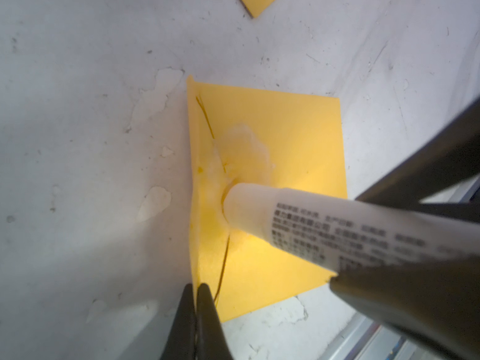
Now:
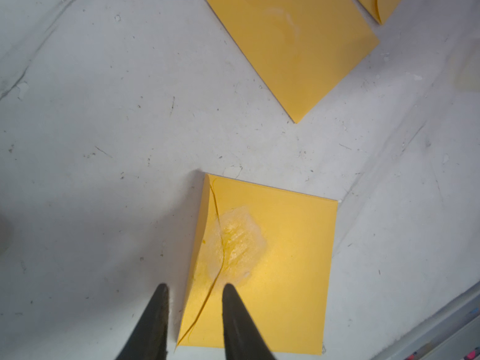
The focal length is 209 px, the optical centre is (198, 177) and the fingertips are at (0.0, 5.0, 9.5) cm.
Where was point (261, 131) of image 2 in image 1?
[208, 22]
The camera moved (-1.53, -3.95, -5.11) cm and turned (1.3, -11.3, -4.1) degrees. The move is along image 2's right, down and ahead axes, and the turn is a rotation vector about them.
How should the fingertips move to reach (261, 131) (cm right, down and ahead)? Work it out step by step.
In image 1: (208, 22)
Lens distortion: small
Without the rotation = (208, 22) rotated by (-1.3, 11.3, 4.1) degrees = (261, 27)
Disparity in y = 27 - 131 = -104 px
Pixels from centre = 27 - 177 = -150 px
Depth = (focal length · move down - pixels from centre · move ahead) / disparity = (209 · (-3.95) - (-150) · (-5.11)) / (-104) = (-825.55 - 766.5) / (-104) = -1592.05 / (-104) = 15.3 cm
Right of the camera ≈ 4.6 cm
Down from the camera ≈ -3.2 cm
Offset = (right, down, depth) - fingertips = (4.6, -3.2, 15.3) - (0.0, 5.0, 9.5) = (4.6, -8.2, 5.8) cm
Between the fingers? no
